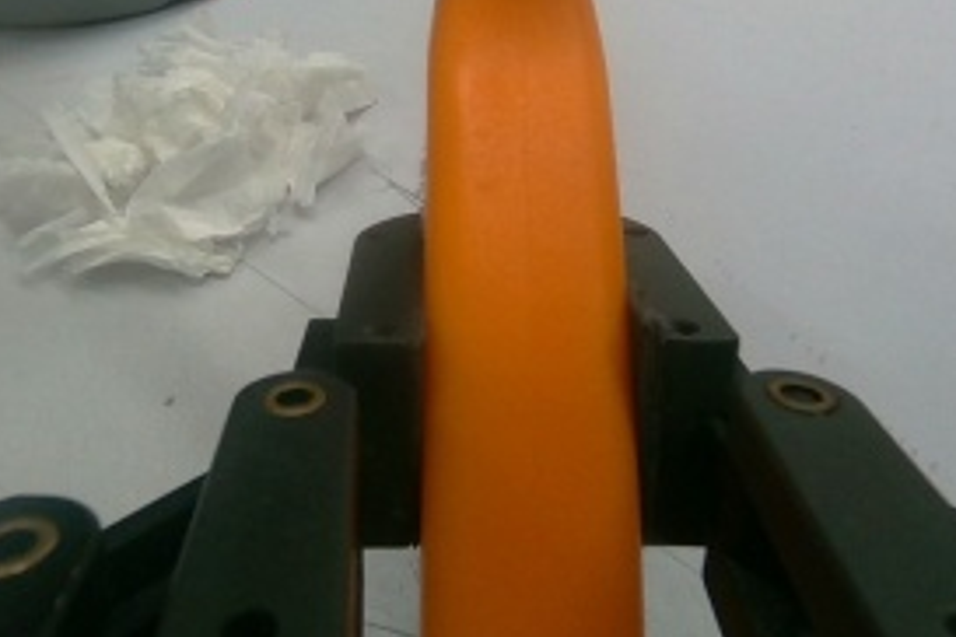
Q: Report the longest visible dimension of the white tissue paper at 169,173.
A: Roughly 134 millimeters.
